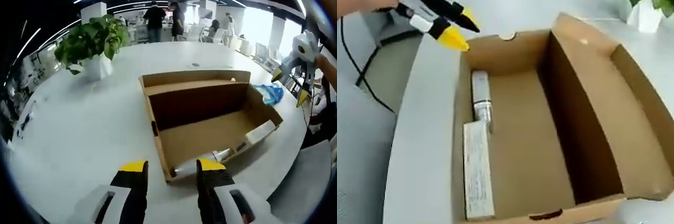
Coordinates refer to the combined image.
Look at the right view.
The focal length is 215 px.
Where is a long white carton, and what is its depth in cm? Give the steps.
Pixel: (477, 169)
Edge pixels: (464, 170), (489, 168)
Span in pixels = √((489 − 464)² + (170 − 168)²) = 25 px
Physical span ≈ 2.7 cm
Depth = focal length × physical span ÷ span in pixels = 215 × 2.7 ÷ 25 = 23.2 cm
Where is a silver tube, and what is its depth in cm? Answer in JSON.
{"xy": [481, 93], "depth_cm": 33.5}
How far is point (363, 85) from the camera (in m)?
1.696
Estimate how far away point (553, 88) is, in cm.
35.1
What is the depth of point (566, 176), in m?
0.274
